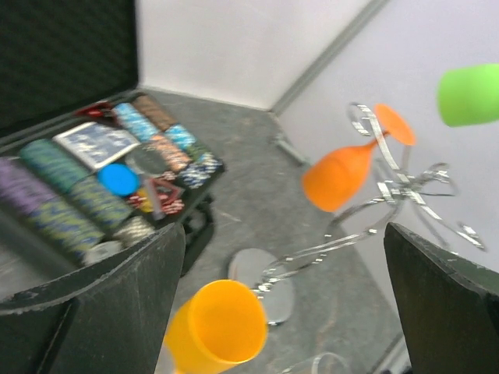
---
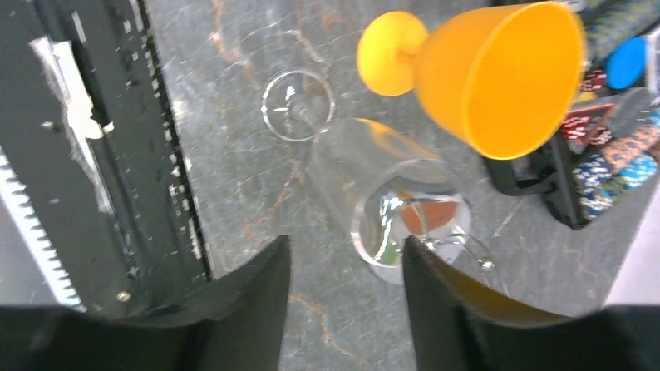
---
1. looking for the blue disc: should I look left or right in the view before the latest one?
Left.
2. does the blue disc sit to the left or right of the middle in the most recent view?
Right.
